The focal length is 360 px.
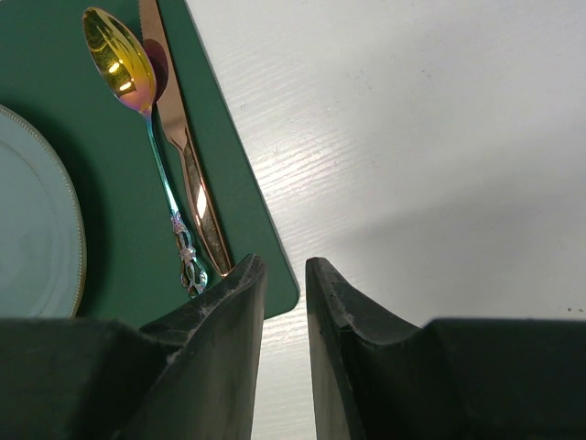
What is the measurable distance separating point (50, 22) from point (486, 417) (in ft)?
1.142

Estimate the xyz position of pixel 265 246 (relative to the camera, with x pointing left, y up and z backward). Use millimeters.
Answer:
(17, -20, -246)

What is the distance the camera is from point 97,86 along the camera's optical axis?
263mm

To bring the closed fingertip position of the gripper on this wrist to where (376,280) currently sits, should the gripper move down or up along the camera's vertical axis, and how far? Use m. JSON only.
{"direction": "down", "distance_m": 0.022}

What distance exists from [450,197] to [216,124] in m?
0.159

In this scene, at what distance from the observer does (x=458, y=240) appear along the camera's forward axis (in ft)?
0.719

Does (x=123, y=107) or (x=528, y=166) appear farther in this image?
(x=123, y=107)

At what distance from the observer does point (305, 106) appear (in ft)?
0.761

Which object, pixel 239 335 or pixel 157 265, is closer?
pixel 239 335

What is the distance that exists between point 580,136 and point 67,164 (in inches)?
13.53

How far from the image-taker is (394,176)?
0.735ft

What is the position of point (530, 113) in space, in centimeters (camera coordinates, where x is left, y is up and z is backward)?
(-13.7, 5.9, -20.4)

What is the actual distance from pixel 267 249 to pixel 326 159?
0.238 feet

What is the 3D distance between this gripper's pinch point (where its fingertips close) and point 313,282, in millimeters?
38

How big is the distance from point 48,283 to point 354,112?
10.46 inches

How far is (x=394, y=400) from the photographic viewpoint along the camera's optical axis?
0.040m

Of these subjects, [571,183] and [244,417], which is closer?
[244,417]

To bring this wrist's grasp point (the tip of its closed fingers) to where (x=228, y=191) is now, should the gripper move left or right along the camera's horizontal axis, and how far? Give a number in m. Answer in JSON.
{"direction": "left", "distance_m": 0.040}

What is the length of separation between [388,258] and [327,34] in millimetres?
146

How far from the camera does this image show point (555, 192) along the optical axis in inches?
8.06

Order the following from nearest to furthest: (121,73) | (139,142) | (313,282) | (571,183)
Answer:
(313,282) → (571,183) → (121,73) → (139,142)

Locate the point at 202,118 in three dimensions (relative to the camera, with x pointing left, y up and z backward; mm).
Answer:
(60, 68, -247)

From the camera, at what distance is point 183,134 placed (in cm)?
24.7

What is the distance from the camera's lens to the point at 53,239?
27.6 centimetres

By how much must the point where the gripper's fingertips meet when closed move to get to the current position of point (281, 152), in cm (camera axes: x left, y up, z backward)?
(0.3, 6.1, -8.9)

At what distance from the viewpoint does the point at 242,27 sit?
0.773 ft

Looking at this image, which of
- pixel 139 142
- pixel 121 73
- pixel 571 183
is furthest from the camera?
pixel 139 142
